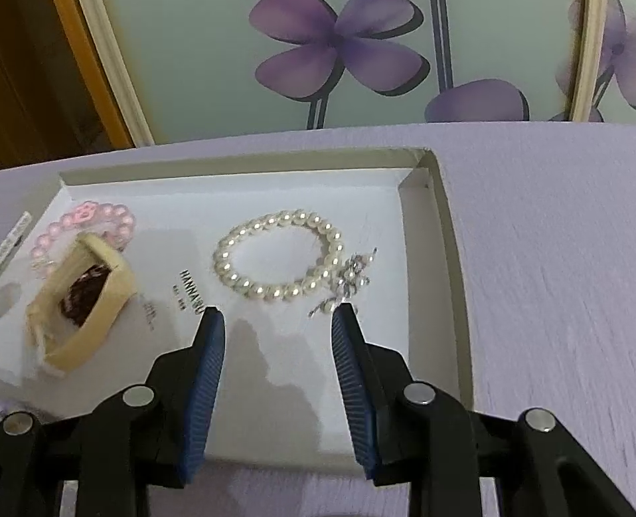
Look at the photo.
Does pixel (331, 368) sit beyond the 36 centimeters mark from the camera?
No.

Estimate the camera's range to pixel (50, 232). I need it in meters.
Somewhere near 0.264 meters.

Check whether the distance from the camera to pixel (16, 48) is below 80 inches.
Yes.

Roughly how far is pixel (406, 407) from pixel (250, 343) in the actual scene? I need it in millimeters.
Just about 130 millimeters.

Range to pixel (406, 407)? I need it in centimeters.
About 8.0 centimeters from the camera.

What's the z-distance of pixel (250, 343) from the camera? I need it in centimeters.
Looks like 19.9 centimeters.

